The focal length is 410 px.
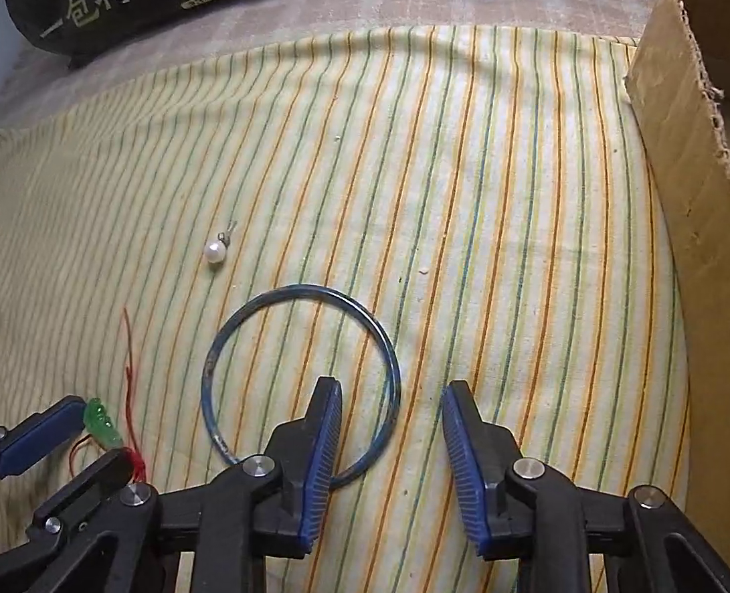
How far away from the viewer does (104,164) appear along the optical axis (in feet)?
0.627

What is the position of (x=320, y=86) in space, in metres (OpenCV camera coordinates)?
(-0.021, -0.092, 0.165)

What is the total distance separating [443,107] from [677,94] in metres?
0.090

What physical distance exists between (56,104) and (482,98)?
1.064 ft

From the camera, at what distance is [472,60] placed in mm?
147

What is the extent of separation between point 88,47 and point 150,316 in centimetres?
26.0

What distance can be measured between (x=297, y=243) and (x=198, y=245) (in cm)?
4.5

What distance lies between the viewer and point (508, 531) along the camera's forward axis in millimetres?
63

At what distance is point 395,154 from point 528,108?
0.057 m

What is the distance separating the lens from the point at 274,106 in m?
0.168

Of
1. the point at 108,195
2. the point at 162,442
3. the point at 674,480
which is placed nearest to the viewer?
the point at 674,480

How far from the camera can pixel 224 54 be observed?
0.637 ft

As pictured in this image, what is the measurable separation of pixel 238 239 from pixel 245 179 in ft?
0.088

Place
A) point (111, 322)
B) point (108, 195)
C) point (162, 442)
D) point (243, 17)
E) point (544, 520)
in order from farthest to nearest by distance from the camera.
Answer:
1. point (243, 17)
2. point (108, 195)
3. point (111, 322)
4. point (162, 442)
5. point (544, 520)

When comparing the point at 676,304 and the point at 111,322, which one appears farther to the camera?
the point at 111,322

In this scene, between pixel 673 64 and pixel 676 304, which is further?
pixel 676 304

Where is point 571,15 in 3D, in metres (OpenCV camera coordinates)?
(0.103, -0.142, 0.153)

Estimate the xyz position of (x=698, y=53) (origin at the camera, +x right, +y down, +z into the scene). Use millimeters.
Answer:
(85, -62, 65)

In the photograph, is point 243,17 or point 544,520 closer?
point 544,520

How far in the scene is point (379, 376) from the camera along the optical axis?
0.422ft

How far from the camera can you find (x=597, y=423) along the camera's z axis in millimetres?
108

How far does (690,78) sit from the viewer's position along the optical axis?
7.0 cm

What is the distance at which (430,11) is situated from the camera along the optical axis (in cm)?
17.1
